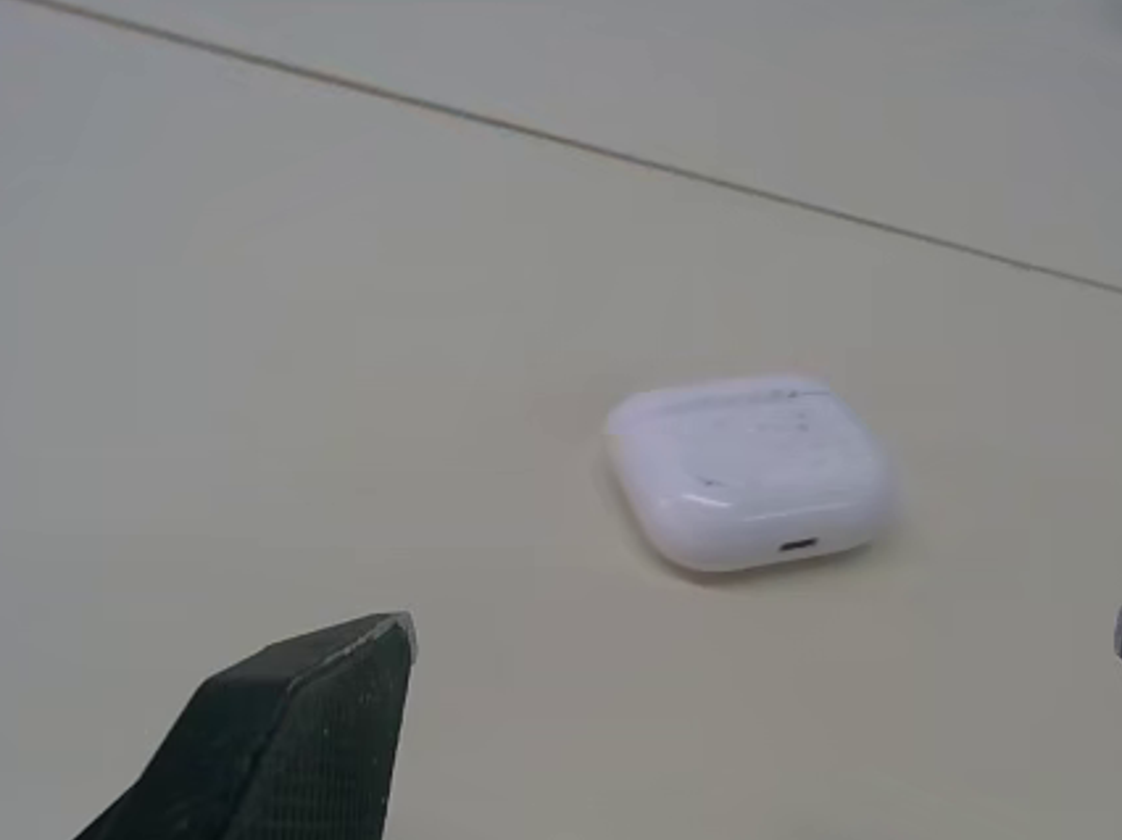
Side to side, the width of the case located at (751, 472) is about 1.9 inches.
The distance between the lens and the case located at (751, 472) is 7.2 inches.
